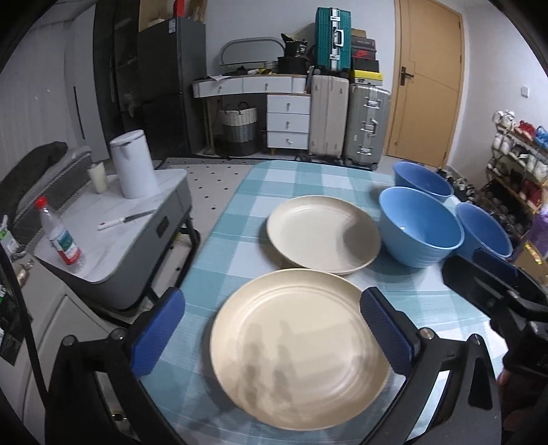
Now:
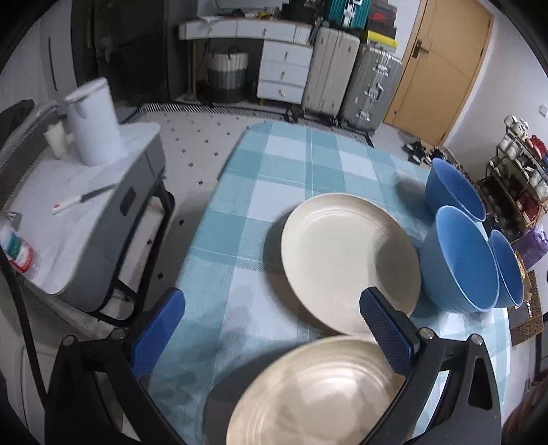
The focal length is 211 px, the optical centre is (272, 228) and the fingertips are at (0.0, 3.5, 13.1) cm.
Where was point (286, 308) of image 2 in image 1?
[273, 262]
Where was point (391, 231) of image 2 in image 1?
[358, 217]
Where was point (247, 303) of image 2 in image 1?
[245, 260]
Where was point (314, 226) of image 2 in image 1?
[293, 217]
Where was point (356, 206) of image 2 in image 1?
[326, 203]
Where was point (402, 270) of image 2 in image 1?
[365, 241]
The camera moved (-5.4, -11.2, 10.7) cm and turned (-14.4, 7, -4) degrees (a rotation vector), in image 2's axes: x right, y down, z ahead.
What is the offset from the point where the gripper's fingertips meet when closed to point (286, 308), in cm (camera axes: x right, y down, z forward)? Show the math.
In image 1: (273, 262)
Lens distortion: small
With the camera's turn undone = (273, 262) rotated by (14.4, -7, 4) degrees = (247, 208)
Shift in y = 208 - 308 = -100 px
Pixels from centre = 208 - 228 = -20 px
Depth = (focal length * move down - pixels from centre * move ahead) / shift = (211 * (-11.2) - (-20) * 10.7) / (-100) = (-2363.2 - (-214)) / (-100) = -2149.2 / (-100) = 21.5 cm
Right of the camera: about 1.6 cm
Down from the camera: about 8.6 cm
From the fingertips = (right, down, depth) - fingertips = (1.6, 8.6, 21.5) - (0.0, 3.5, 13.1) = (1.6, 5.1, 8.4) cm
Is that point where the fingertips would close? no
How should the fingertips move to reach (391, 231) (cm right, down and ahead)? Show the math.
In image 1: (358, 217)
Lens distortion: significant, but it mostly cancels in the depth
With the camera's turn undone = (358, 217) rotated by (14.4, -7, 4) degrees = (334, 169)
Shift in y = 169 - 231 = -62 px
Pixels from centre = 169 - 228 = -59 px
Depth = (focal length * move down - pixels from centre * move ahead) / shift = (211 * (-11.2) - (-59) * 10.7) / (-62) = (-2363.2 - (-631.3)) / (-62) = -1731.9 / (-62) = 27.9 cm
Right of the camera: about 17.9 cm
Down from the camera: about 0.5 cm
From the fingertips = (right, down, depth) - fingertips = (17.9, 0.5, 27.9) - (0.0, 3.5, 13.1) = (17.9, -3.0, 14.8) cm
Is that point where the fingertips would close? no
